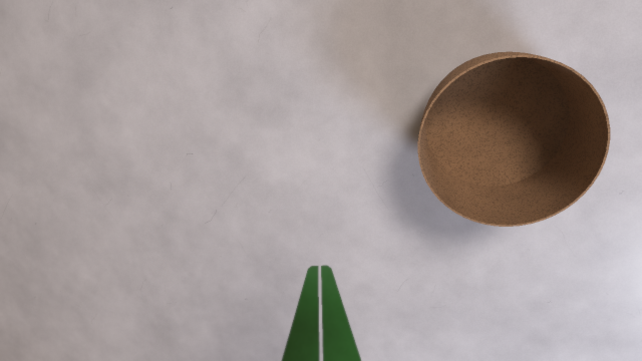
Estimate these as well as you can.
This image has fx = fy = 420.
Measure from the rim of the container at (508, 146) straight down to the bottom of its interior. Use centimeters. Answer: 5.6 cm
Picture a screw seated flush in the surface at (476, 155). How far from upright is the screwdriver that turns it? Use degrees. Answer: 0 degrees
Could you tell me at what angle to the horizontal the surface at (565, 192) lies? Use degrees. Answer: 89 degrees
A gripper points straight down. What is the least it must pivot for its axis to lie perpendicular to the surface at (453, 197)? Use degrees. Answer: 88 degrees
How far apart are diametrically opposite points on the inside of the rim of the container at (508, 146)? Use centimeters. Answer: 9.2 cm
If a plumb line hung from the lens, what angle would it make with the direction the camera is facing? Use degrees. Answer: 25 degrees
